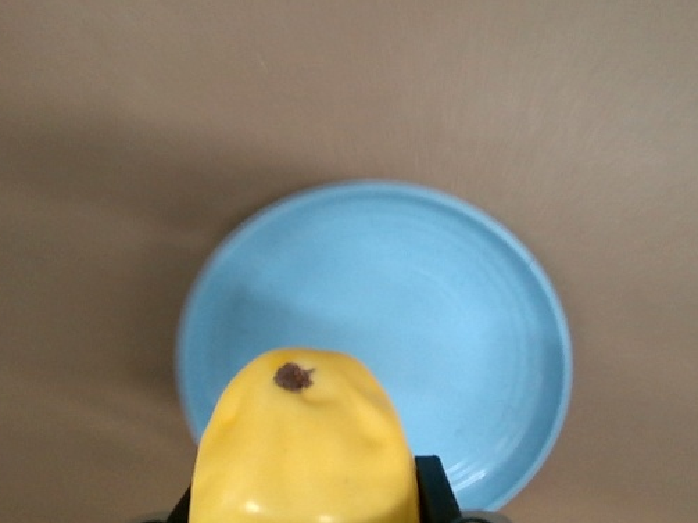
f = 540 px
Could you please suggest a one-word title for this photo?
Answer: Gripped
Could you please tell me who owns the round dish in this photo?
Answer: Sorry, the photo can't show that.
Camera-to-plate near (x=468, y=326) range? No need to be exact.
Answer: 27cm
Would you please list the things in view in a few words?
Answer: Yellow fruit-like object, blue plate, black gripper, brown surface.
